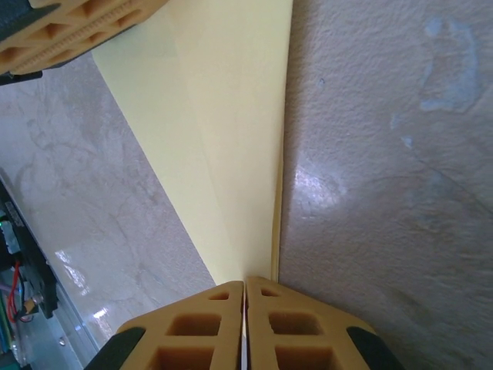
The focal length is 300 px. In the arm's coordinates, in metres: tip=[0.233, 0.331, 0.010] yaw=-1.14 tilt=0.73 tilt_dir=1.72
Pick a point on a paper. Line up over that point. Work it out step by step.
Paper: at (194, 76)
Spot straight below the gripper: (250, 290)
Error right in the picture: about -0.019 m
Error up in the picture: about 0.065 m
Picture right, in the arm's axes = (cos(yaw), sin(yaw)) = (cos(-1.14), sin(-1.14)) = (0.418, -0.909)
Picture up, in the arm's axes = (-sin(yaw), cos(yaw)) = (0.909, 0.418)
Move = error right * picture right + error up * picture up = -0.019 * (0.418, -0.909) + 0.065 * (0.909, 0.418) = (0.051, 0.044) m
Target = tip + move = (0.233, 0.331) + (0.051, 0.044) = (0.284, 0.375) m
Distance to move = sqrt(0.051^2 + 0.044^2) = 0.067 m
Lined up already (within 0.02 m)? 0.067 >= 0.02, so no
